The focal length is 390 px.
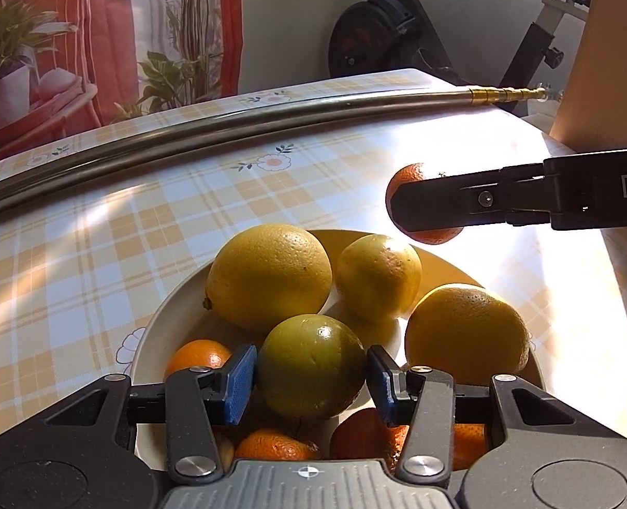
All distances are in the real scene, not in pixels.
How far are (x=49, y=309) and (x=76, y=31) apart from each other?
0.59 m

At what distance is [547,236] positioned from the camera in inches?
11.56

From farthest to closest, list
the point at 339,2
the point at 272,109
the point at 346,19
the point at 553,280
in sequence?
the point at 339,2
the point at 346,19
the point at 272,109
the point at 553,280

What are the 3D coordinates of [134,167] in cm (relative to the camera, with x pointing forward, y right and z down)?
(32.0, -16.2, -8.0)

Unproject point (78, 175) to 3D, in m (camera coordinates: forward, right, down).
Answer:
(0.289, -0.204, -0.070)

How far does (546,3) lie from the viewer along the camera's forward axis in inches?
25.08

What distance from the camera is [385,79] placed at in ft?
1.86

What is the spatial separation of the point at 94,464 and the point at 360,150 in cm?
35.8

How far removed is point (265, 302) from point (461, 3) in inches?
54.32

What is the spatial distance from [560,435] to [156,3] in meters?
0.91

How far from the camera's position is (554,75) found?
0.77 m

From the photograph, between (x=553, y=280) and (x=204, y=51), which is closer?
(x=553, y=280)

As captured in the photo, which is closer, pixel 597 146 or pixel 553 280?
pixel 553 280

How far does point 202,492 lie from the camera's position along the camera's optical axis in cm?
5.2

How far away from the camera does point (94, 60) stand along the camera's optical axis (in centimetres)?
58.6

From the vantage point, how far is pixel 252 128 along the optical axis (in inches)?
14.19

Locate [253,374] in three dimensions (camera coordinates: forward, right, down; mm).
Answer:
(137, -22, 44)

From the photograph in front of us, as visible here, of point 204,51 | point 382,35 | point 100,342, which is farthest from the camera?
point 382,35

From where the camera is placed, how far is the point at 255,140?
37.1 centimetres

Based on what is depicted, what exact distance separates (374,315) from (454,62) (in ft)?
4.26

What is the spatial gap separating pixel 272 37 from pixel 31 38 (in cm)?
104.9

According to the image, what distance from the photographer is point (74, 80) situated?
0.56 metres

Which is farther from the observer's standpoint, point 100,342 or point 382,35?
point 382,35
